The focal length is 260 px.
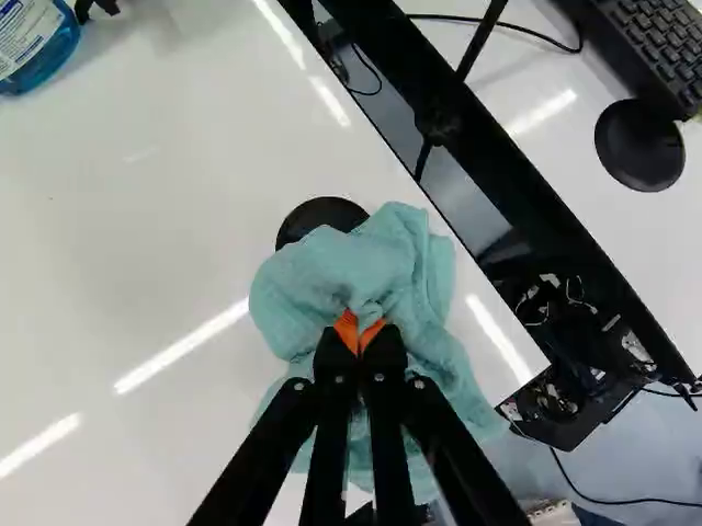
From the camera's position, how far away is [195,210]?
230 millimetres

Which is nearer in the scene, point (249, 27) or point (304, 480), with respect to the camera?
point (304, 480)

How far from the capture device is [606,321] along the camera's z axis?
0.67 m

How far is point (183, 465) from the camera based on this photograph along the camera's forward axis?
8.17 inches

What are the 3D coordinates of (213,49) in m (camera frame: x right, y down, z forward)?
(-0.140, -0.212, 0.245)

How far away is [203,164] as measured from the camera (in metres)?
0.23

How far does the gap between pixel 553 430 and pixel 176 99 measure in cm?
116.6

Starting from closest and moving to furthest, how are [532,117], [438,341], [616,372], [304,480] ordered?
[438,341] < [304,480] < [532,117] < [616,372]

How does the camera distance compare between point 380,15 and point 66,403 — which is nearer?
point 66,403

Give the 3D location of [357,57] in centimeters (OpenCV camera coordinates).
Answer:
(-0.3, -20.5, 24.9)

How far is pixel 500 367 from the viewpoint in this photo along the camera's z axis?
213 millimetres

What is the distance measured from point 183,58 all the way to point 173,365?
282 mm

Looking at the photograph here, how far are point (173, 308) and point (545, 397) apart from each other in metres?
0.94

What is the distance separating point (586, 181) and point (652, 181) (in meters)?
0.06

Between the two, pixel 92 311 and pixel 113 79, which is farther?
pixel 113 79

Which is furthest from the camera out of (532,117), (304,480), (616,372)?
(616,372)

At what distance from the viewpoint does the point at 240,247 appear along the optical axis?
0.23 metres

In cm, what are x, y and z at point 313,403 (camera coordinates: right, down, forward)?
(-2.2, 6.1, 12.2)

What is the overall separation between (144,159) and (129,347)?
6.56 inches

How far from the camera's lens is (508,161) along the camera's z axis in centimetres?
23.7

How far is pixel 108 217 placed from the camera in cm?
23.0

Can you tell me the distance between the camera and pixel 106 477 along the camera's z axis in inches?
8.14

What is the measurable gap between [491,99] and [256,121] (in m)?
0.21
